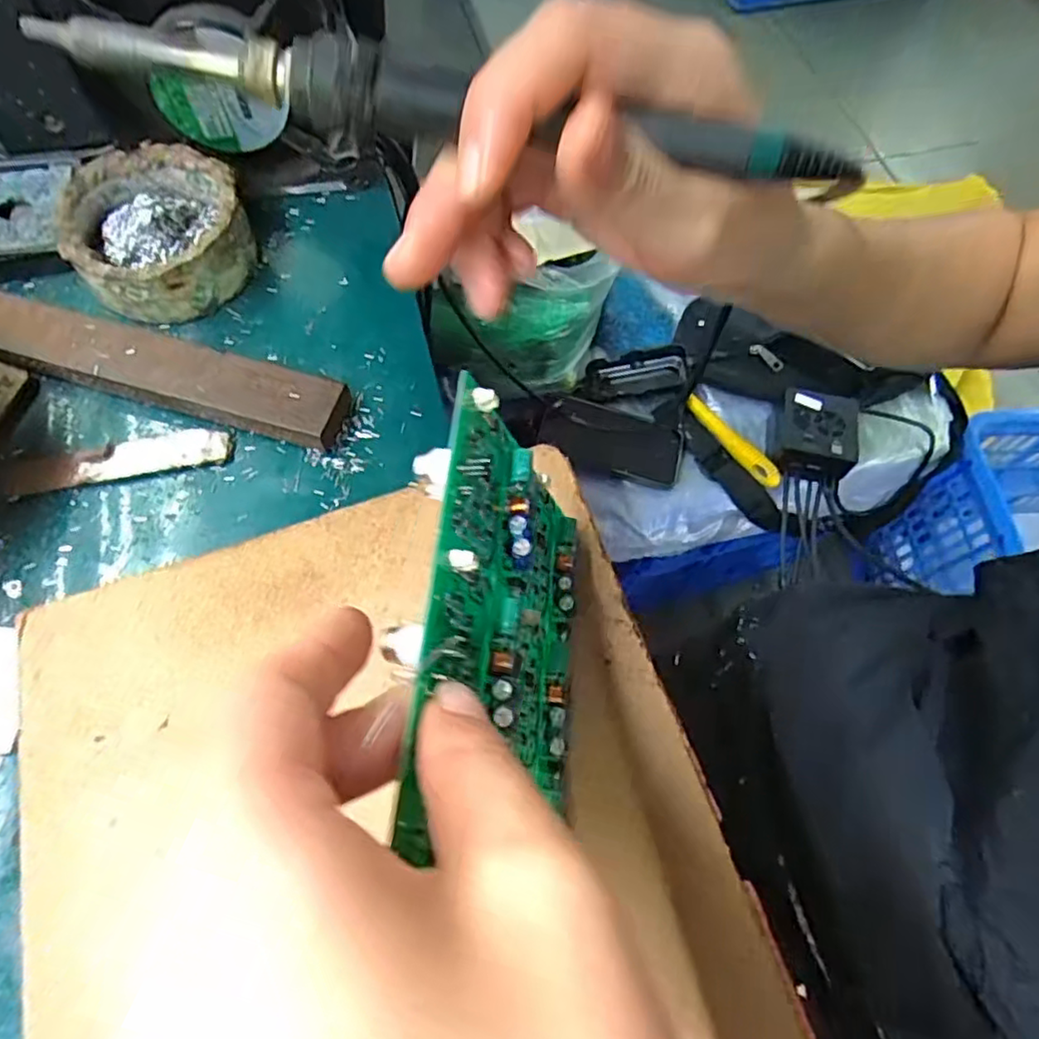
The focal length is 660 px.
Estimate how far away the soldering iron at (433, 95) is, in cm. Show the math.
Opposite edges: (19, 15), (800, 185)
Real span across the line of sight ≈ 19.1 cm
Span in pixels = √((800 - 19)² + (185 - 15)²) = 799 px
Depth = focal length · real span / span in pixels = 660 · 19.1 / 799 = 15.8 cm
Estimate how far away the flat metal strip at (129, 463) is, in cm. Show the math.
Opposite edges: (0, 482), (233, 442)
Real span across the line of sight ≈ 10.5 cm
Span in pixels = √((233 - 0)² + (482 - 442)²) = 236 px
Depth = focal length · real span / span in pixels = 660 · 10.5 / 236 = 29.4 cm
